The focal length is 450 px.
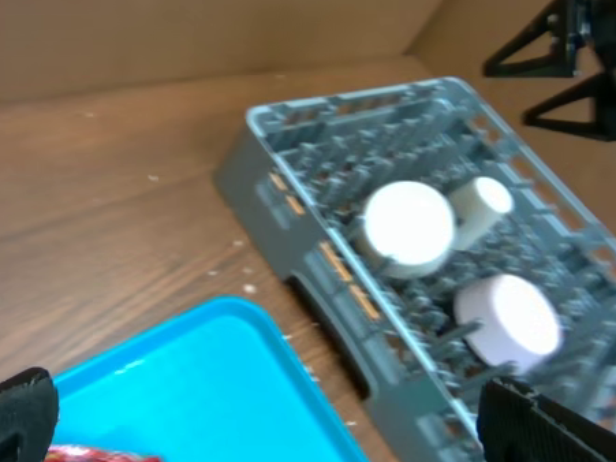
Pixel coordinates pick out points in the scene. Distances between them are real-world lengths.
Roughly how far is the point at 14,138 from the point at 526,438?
0.52 meters

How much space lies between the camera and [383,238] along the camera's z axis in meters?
0.51

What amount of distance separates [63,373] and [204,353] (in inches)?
4.85

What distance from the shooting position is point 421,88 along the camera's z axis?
0.71m

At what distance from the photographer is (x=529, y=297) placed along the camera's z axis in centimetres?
53.1

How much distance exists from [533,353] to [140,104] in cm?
54.3

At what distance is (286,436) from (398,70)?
0.79 meters

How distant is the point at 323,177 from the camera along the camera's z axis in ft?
2.02

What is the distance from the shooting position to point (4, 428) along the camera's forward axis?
73 millimetres

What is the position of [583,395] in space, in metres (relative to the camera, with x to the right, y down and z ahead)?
(0.310, 0.186, 0.523)

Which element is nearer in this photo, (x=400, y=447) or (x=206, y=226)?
(x=400, y=447)

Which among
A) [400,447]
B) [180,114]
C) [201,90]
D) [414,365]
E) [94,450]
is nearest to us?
[94,450]

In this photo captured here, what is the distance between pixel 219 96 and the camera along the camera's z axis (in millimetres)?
632

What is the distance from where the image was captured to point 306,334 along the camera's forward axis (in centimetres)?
48.3

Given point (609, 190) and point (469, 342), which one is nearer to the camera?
point (469, 342)

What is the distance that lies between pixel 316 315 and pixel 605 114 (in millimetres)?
333

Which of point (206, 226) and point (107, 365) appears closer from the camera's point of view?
point (107, 365)

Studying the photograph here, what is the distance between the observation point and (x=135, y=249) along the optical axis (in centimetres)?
43.9

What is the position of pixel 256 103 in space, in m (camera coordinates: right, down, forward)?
(-0.079, -0.192, 0.664)

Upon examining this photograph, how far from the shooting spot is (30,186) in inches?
16.54

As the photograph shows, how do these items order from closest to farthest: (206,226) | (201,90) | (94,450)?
1. (94,450)
2. (206,226)
3. (201,90)

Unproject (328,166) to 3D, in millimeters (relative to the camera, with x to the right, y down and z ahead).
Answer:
(27, -89, 618)

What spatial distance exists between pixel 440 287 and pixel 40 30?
0.53 meters
